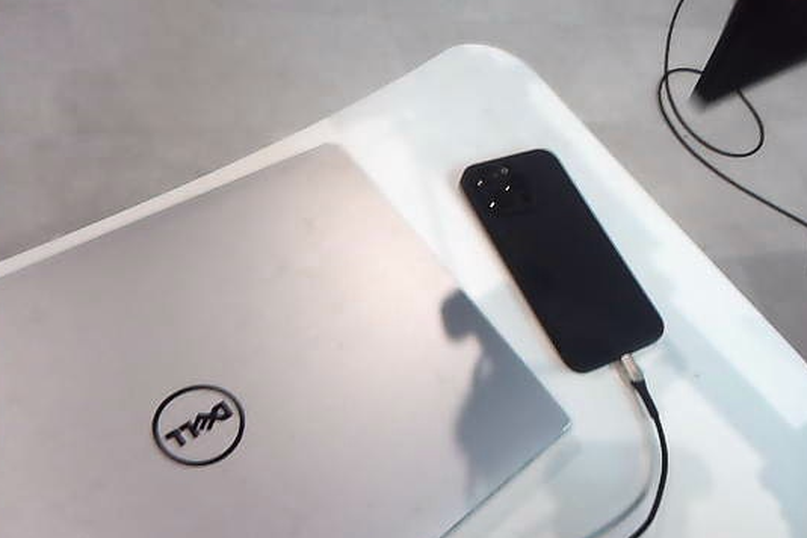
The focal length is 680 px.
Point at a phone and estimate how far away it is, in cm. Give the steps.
Position in the image: (596, 315)
Edges: (502, 159), (621, 355)
Span in the image = sqrt((621 - 502)^2 + (355 - 159)^2) = 229 px
Physical span ≈ 16.0 cm
Distance from the camera = focal length * physical span / span in the image = 680 * 16.0 / 229 = 47.5 cm
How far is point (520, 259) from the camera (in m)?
0.444
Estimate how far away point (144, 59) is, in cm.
126.9
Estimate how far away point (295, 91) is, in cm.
134.5
